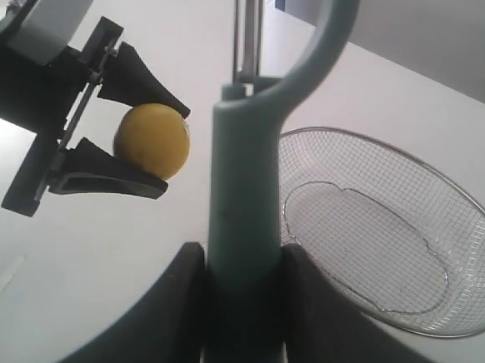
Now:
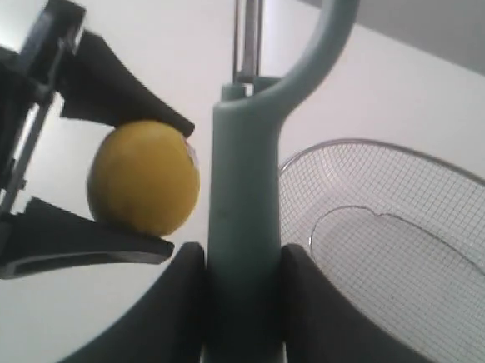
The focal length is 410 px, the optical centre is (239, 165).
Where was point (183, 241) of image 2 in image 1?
[182, 205]
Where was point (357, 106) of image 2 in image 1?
[334, 100]
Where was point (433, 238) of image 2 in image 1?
[384, 208]
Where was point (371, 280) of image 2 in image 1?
[330, 238]
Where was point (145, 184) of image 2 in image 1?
[153, 140]
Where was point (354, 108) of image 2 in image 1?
[332, 102]
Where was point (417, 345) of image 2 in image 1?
[360, 286]
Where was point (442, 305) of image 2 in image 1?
[385, 258]
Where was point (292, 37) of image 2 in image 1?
[284, 40]
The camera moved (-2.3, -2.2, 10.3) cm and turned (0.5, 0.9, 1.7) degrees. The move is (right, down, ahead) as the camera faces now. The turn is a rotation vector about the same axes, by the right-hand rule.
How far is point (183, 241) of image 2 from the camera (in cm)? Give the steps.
Same point in image 1: (182, 205)
Lens distortion: small
With the camera's turn undone = (182, 205) rotated by (-0.5, -0.9, -1.7) degrees = (177, 210)
Disparity in y = 210 - 241 = -31 px
Pixels from centre = 210 - 165 = 45 px
Depth = (focal length * move down - pixels from centre * move ahead) / disparity = (410 * (-2.2) - 45 * 10.3) / (-31) = (-902 - 463.5) / (-31) = -1365.5 / (-31) = 44.0 cm
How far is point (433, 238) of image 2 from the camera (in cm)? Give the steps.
Same point in image 1: (384, 208)
Lens distortion: small
With the camera's turn undone = (384, 208) rotated by (-0.5, -0.9, -1.7) degrees = (378, 207)
Disparity in x = 378 - 433 = -55 px
Pixels from centre = 378 - 239 = 139 px
Depth = (focal length * move right - pixels from centre * move ahead) / disparity = (410 * (-2.3) - 139 * 10.3) / (-55) = (-943 - 1431.7) / (-55) = -2374.7 / (-55) = 43.2 cm
